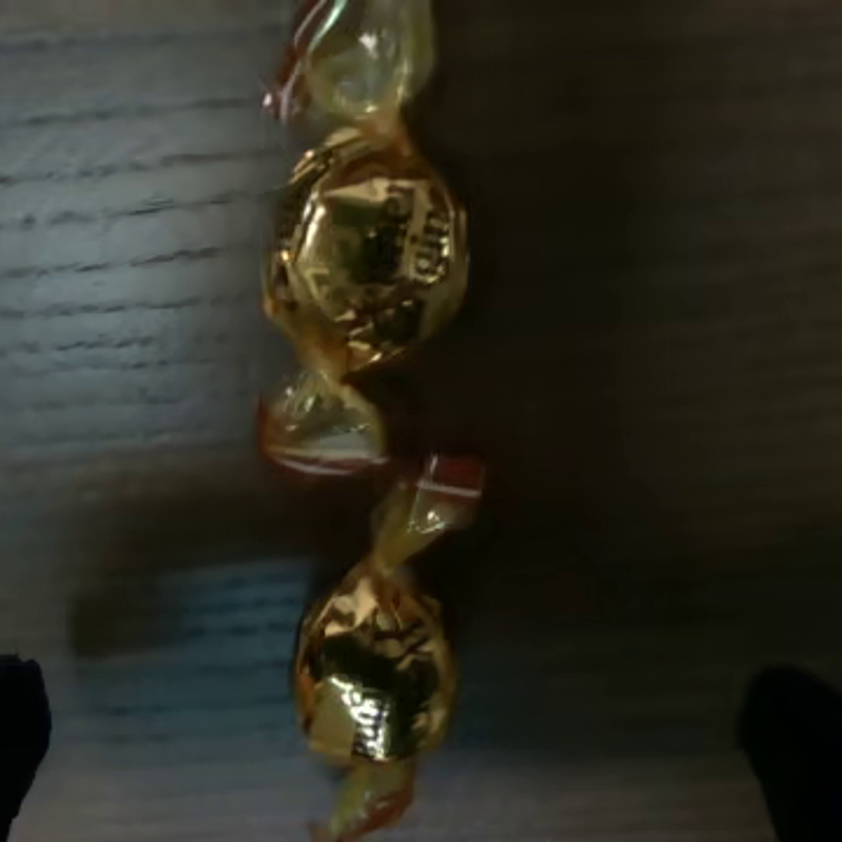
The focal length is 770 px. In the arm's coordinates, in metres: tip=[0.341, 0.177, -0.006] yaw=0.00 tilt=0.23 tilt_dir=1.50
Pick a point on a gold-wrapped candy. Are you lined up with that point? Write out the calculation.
Gold-wrapped candy: pixel (373, 665)
Where the gripper would land: (404, 663)
Gap right in the image ≈ -0.004 m
Gap up in the image ≈ 0.001 m
Image right, in the arm's axes = (cos(yaw), sin(yaw)) = (cos(0.00), sin(0.00)) = (1.000, 0.000)
Image up, in the arm's axes = (-sin(yaw), cos(yaw)) = (0.000, 1.000)
Move = gap right * image right + gap up * image up = -0.004 * (1.000, 0.000) + 0.001 * (0.000, 1.000) = (-0.004, 0.001) m
Goal = tip + move = (0.341, 0.177) + (-0.004, 0.001) = (0.337, 0.178) m
Distance to move = sqrt((-0.004)^2 + 0.001^2) = 0.004 m
Lined up (within 0.02 m)? 0.004 < 0.02, so yes
